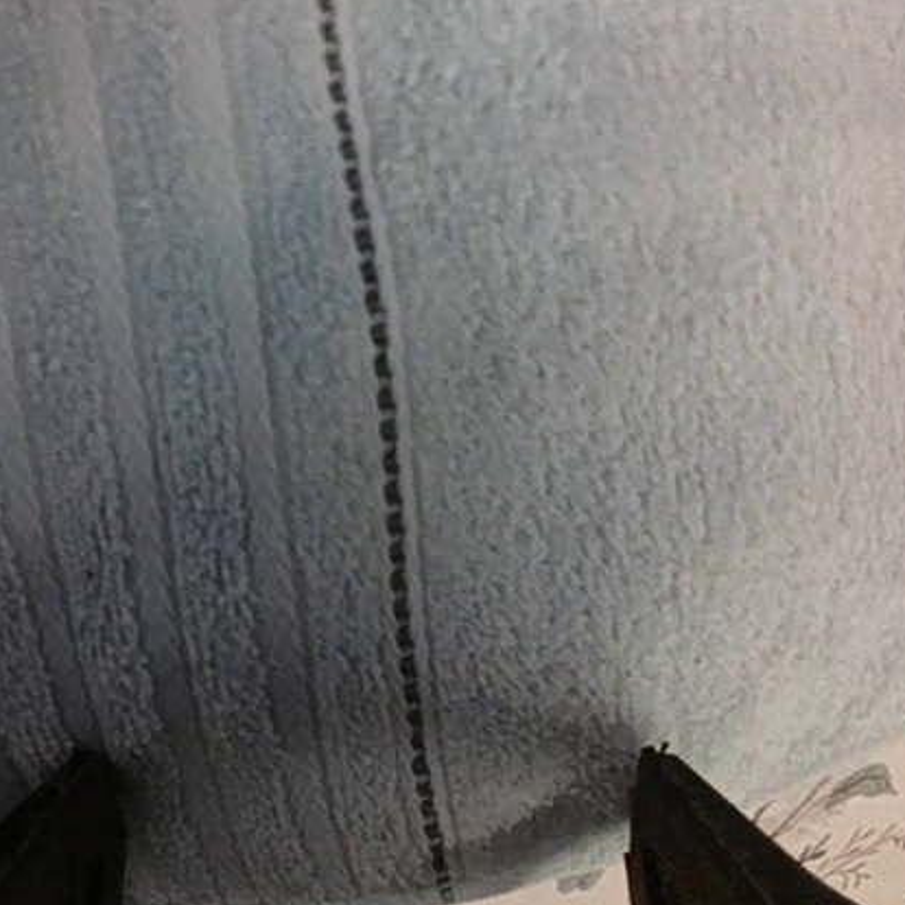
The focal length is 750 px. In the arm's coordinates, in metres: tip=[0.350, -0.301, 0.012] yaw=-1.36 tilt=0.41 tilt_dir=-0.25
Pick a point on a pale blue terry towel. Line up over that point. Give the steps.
Pale blue terry towel: at (390, 366)
Going straight down, the gripper lands at: (363, 768)
Error right in the image ≈ 0.003 m
Error up in the image ≈ 0.059 m
Image right, in the arm's axes = (cos(yaw), sin(yaw)) = (cos(-1.36), sin(-1.36)) = (0.209, -0.978)
Image up, in the arm's axes = (-sin(yaw), cos(yaw)) = (0.978, 0.209)
Move = error right × image right + error up × image up = 0.003 × (0.209, -0.978) + 0.059 × (0.978, 0.209) = (0.058, 0.009) m
Target = tip + move = (0.350, -0.301) + (0.058, 0.009) = (0.408, -0.292) m
Length of the move = √(0.058² + 0.009²) = 0.059 m
Lined up already (within 0.02 m)? 0.059 ≥ 0.02, so no
